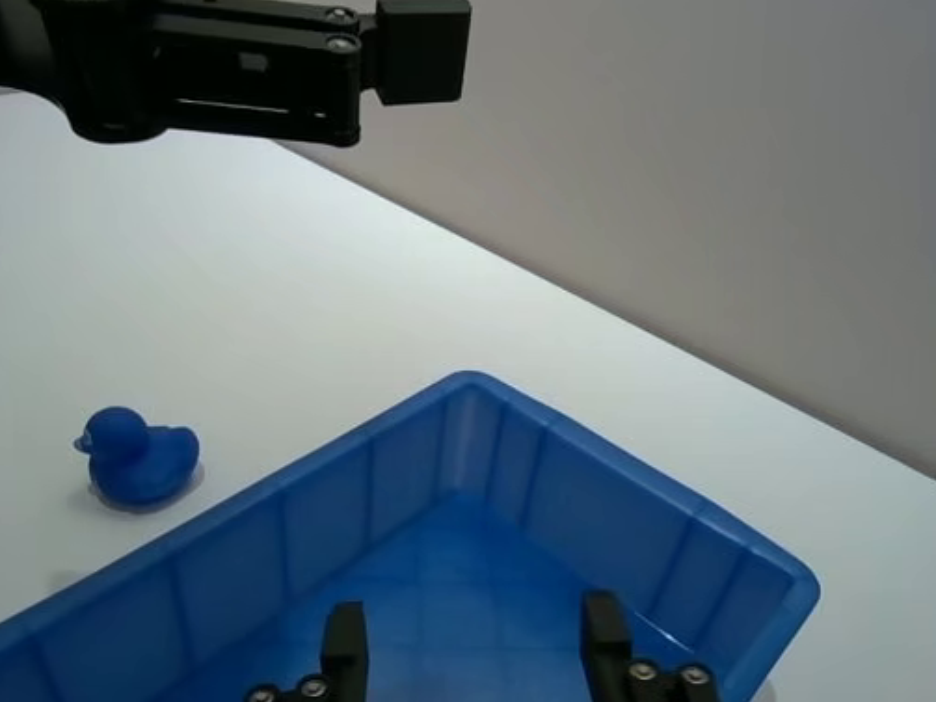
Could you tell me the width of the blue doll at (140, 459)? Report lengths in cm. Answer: 5.6
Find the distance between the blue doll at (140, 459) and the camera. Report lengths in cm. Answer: 34.3
